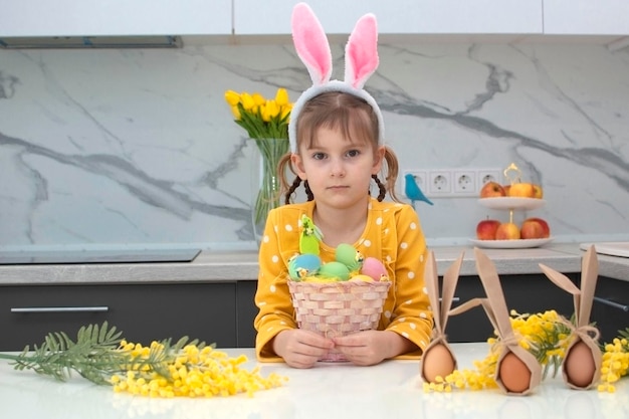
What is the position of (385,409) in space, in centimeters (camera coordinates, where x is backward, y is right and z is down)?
(-82, 7, 20)

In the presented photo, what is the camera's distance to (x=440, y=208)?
267 cm

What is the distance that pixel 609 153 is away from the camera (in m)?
2.72

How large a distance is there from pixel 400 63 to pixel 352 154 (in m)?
1.44

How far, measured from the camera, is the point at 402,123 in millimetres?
2662

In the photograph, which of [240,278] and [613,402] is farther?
[240,278]

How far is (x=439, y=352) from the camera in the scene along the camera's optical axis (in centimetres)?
91

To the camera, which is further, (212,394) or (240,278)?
(240,278)

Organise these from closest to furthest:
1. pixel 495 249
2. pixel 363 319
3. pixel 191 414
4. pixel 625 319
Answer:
pixel 191 414, pixel 363 319, pixel 625 319, pixel 495 249

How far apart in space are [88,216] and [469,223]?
123cm

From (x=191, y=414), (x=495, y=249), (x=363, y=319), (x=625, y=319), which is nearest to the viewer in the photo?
(x=191, y=414)

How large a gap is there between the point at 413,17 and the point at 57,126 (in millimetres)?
1182

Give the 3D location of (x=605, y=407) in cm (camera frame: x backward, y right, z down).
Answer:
(-81, 29, 20)

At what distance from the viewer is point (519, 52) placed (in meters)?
2.69

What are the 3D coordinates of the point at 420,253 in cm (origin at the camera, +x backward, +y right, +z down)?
(-139, 18, 8)

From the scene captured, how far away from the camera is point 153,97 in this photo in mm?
2623

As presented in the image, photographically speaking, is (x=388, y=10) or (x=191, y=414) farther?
(x=388, y=10)

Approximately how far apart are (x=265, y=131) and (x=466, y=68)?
30.2 inches

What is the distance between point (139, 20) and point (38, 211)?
2.53ft

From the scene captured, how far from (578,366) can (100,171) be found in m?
2.01

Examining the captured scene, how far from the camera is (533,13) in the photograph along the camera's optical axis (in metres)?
2.27

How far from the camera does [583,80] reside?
2.71 meters

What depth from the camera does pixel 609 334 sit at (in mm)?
2053
